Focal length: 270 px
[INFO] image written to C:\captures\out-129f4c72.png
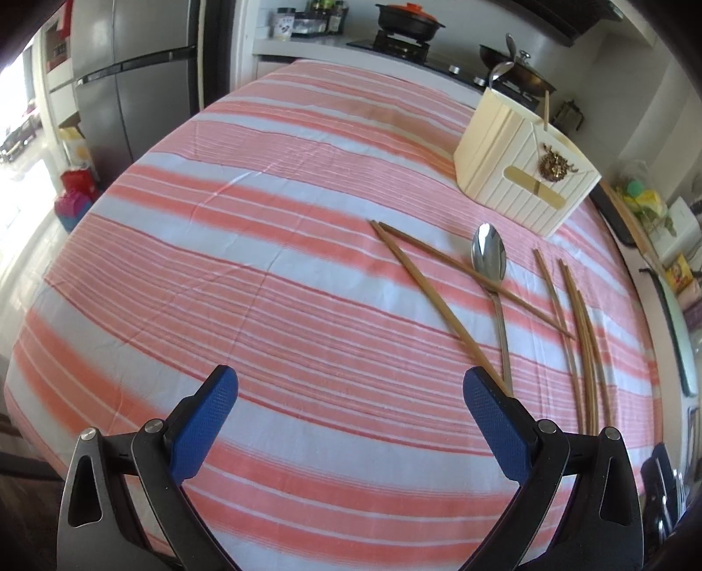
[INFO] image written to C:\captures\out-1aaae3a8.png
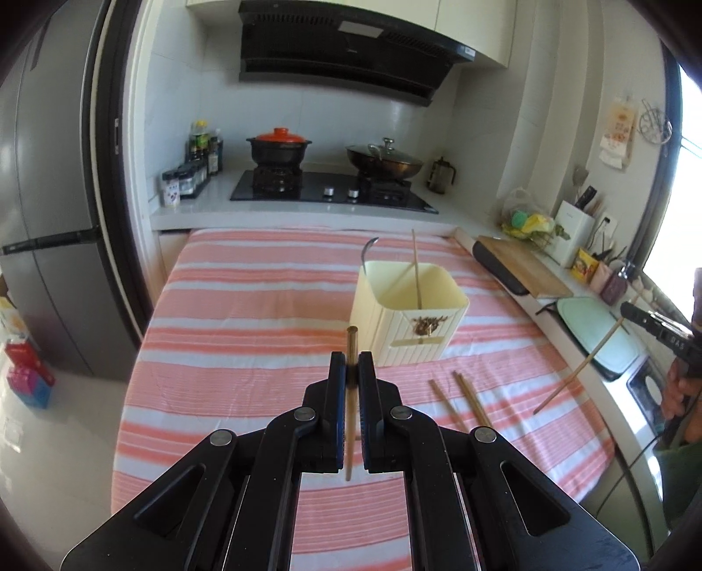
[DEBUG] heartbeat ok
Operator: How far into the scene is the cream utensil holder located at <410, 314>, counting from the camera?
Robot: 0.366 meters
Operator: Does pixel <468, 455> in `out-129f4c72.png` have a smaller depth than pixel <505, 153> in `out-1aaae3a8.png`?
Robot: Yes
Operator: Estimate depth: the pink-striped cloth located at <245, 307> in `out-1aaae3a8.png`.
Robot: 0.481 meters
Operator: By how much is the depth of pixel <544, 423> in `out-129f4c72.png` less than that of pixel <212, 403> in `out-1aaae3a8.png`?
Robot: 0.258 meters
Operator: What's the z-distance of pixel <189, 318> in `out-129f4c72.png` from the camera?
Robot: 0.149 meters
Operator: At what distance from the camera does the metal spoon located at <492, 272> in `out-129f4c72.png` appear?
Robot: 0.215 meters
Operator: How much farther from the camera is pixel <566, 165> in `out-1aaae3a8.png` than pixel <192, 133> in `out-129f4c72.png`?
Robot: 0.480 meters
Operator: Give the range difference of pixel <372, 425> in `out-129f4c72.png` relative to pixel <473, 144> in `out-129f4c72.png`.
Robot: -0.130 meters
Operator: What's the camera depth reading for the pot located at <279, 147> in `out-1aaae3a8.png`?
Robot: 0.825 meters
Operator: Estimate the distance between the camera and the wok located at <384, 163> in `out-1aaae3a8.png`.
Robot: 0.892 meters
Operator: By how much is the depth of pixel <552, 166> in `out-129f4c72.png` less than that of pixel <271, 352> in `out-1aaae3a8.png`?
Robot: 0.206 meters
